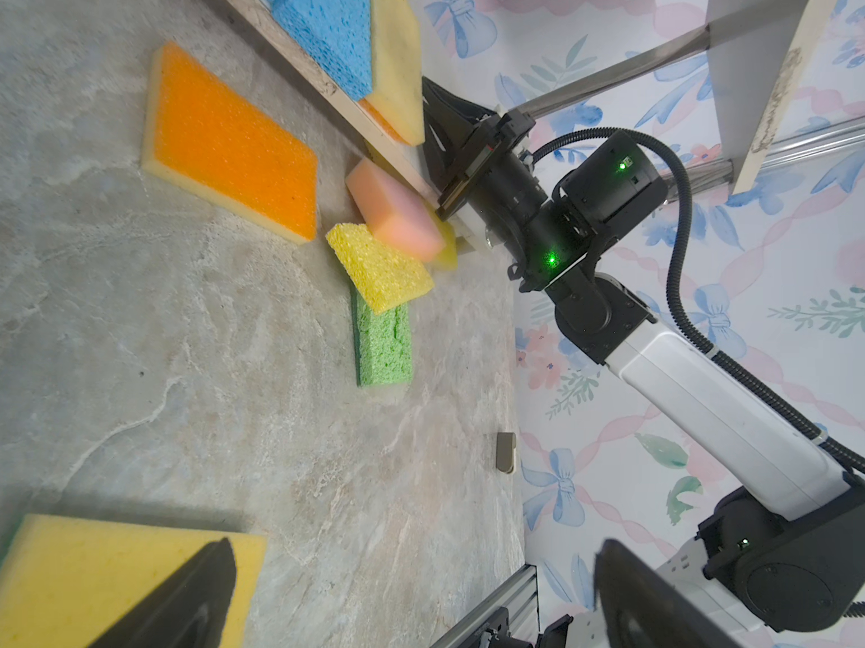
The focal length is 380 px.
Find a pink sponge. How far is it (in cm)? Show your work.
Position in the image: (401, 225)
Edges: (346, 180), (441, 249)
Span in the image = sqrt((441 - 346)^2 + (249 - 180)^2) = 117 px
Actual span ≈ 11.8 cm
Depth = focal length * actual span / span in the image = 380 * 11.8 / 117 = 38.3 cm
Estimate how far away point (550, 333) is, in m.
0.872
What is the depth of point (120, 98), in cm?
20.7
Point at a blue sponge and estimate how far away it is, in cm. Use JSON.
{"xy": [327, 26], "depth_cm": 23.9}
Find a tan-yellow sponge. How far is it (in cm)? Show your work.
Position in the image: (390, 278)
Edges: (354, 224), (406, 301)
Span in the image = sqrt((406 - 354)^2 + (301 - 224)^2) = 93 px
Actual span ≈ 7.8 cm
Depth = focal length * actual span / span in the image = 380 * 7.8 / 93 = 31.9 cm
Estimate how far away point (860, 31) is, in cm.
52.6
